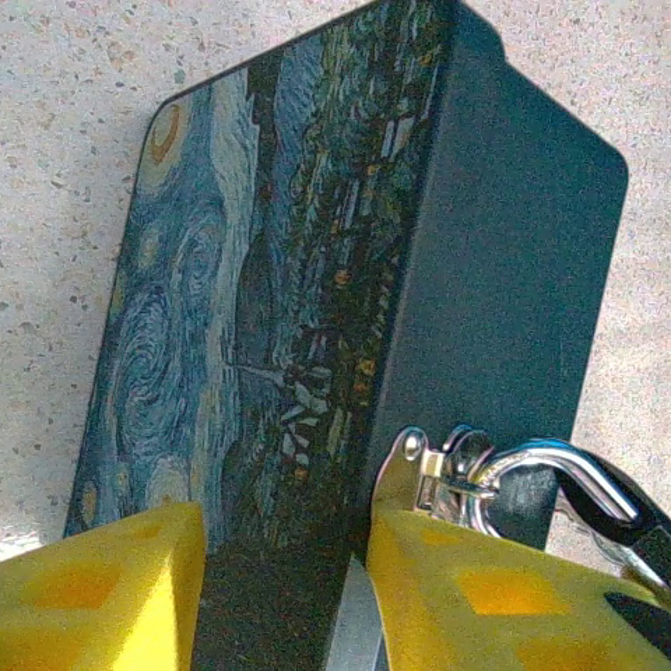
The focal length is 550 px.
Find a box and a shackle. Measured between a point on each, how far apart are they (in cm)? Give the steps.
Box: at (253, 294), depth ~ 12.0 cm
Shackle: at (547, 462), depth ~ 10.2 cm
Gap in the image plane ~ 6.5 cm
Depth gap = 12.0 - 10.2 = 1.8 cm
Total distance = sqrt(gap in the image plane**2 + depth gap**2) = sqrt(6.5**2 + 1.8**2) = 6.7 cm
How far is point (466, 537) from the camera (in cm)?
7.6
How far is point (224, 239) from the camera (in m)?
0.13
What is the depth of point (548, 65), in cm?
30.4
